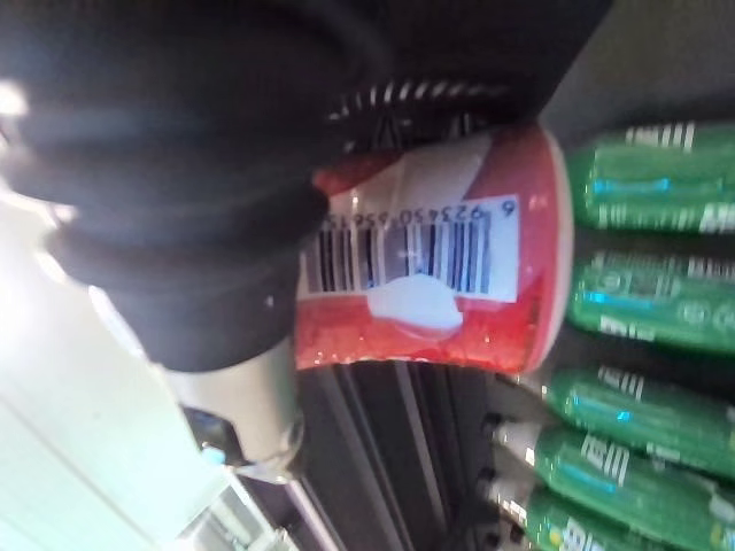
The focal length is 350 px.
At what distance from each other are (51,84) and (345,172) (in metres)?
0.057

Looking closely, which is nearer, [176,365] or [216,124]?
[216,124]

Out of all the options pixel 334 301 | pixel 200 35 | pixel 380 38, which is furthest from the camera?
pixel 334 301

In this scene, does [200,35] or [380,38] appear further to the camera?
[380,38]

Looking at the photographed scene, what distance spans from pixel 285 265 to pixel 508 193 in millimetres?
51

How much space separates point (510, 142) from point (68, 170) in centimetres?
8.2

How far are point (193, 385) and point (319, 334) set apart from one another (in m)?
0.033

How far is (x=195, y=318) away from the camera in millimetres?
66

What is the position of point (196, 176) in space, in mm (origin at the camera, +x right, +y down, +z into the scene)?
(-23, -16, 49)

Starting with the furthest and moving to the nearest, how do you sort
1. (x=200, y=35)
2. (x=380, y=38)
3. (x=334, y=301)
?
(x=334, y=301)
(x=380, y=38)
(x=200, y=35)

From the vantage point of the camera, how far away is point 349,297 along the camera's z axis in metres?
0.091

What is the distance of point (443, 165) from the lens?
0.083 metres

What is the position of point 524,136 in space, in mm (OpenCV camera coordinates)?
(37, -35, 78)

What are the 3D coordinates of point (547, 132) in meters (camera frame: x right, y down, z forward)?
(0.043, -0.035, 0.078)

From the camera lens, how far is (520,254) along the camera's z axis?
0.084 m

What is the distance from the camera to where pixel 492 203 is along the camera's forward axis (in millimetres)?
80

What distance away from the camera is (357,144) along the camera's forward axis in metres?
0.113

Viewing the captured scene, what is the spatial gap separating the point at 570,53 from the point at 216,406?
131 mm

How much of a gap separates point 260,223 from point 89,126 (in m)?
0.026

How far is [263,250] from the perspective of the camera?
0.202 feet

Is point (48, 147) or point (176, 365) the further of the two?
point (176, 365)

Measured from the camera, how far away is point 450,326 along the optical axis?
0.097 meters

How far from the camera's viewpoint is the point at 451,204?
8.1 cm
